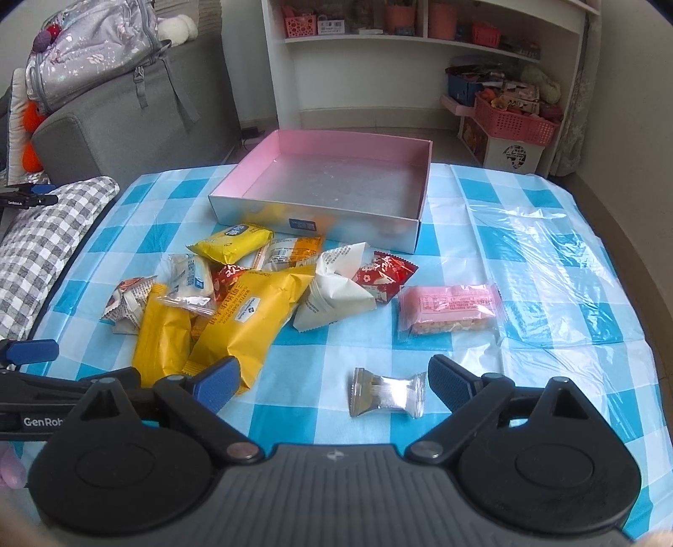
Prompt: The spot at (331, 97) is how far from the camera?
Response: The depth is 1151 millimetres.

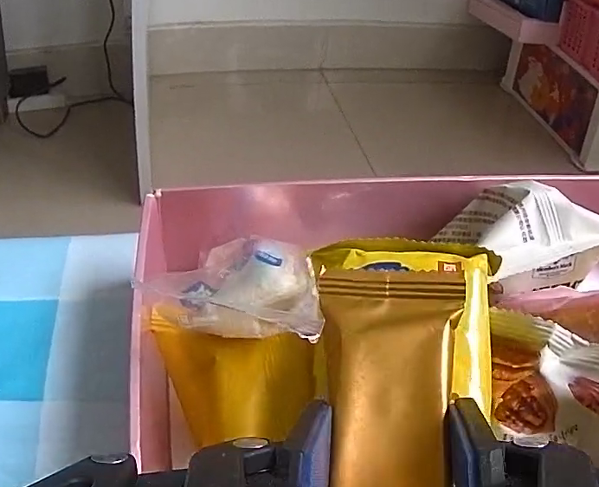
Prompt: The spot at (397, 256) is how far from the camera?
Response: The depth is 199 millimetres.

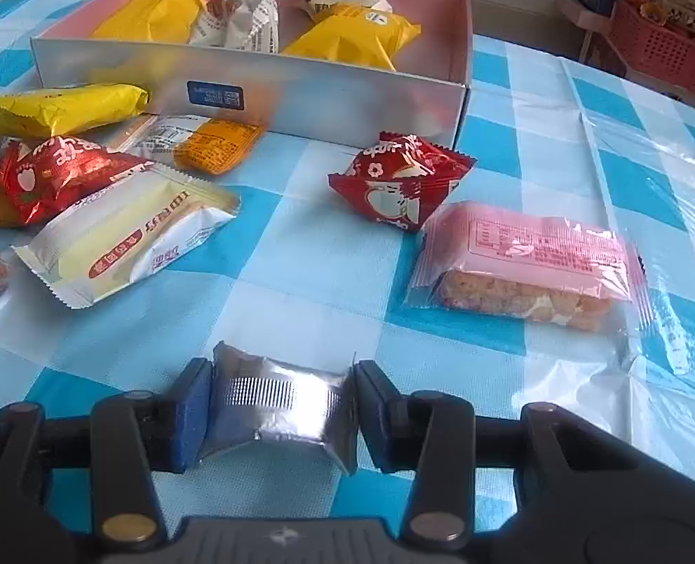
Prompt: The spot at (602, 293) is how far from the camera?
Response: The depth is 181 millimetres.

